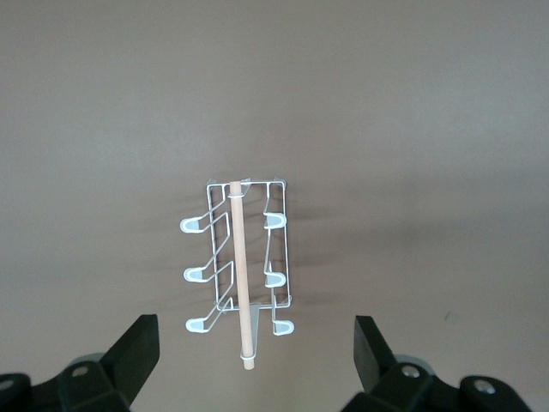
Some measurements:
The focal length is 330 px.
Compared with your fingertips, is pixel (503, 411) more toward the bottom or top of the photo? Bottom
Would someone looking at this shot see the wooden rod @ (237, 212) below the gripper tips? No
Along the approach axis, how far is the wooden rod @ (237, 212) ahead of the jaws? 10 in
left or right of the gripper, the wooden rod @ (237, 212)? Left
